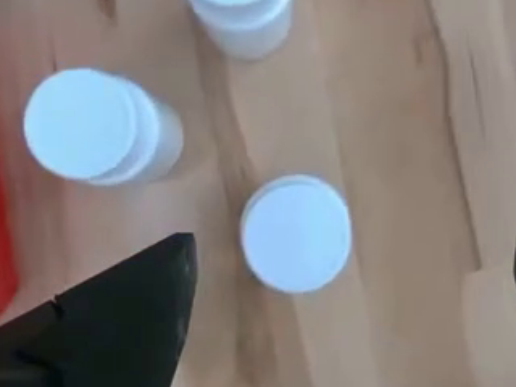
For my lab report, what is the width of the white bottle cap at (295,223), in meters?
0.035 meters
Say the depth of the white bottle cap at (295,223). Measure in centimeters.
17.2 centimeters
